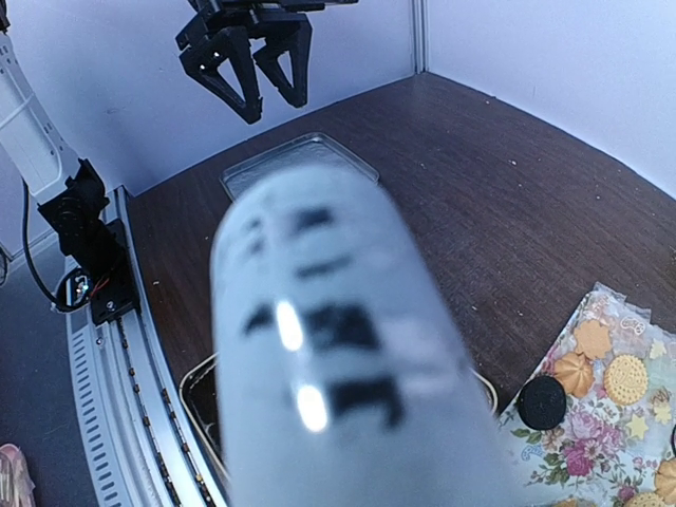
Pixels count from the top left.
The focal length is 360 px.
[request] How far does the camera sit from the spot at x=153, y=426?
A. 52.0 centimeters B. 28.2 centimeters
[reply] B
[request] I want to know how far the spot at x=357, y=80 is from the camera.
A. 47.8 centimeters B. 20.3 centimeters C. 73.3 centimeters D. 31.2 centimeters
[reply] C
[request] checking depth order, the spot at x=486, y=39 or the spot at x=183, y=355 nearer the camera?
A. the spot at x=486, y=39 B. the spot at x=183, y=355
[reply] B
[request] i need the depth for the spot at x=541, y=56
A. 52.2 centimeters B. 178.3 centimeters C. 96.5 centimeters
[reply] A
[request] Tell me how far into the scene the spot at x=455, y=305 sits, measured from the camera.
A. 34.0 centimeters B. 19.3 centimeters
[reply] A
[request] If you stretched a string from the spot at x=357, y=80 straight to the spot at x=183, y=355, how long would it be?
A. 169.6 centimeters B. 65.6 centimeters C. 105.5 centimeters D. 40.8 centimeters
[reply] B
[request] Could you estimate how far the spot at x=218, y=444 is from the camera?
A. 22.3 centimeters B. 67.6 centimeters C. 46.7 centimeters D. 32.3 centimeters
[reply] A
